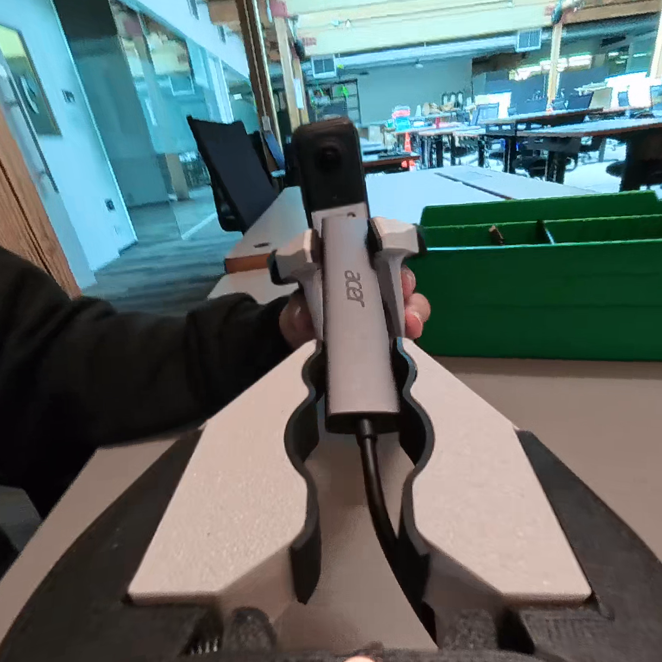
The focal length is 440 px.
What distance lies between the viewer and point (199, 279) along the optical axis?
3.76m

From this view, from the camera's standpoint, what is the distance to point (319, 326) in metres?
0.20

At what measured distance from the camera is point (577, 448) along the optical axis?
0.26 metres

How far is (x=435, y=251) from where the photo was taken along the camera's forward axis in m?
0.35

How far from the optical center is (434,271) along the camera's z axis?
14.07 inches

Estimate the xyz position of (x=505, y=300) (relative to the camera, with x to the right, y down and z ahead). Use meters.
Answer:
(0.146, -0.021, 0.352)

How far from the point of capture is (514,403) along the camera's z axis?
0.32 meters

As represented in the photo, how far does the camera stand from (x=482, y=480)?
7.6 centimetres

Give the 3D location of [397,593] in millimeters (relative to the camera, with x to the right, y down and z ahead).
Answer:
(33, 125, 189)

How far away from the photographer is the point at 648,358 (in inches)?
13.29

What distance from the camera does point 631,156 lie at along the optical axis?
3067mm

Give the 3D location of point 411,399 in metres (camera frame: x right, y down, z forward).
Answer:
(0.020, 0.017, 0.101)
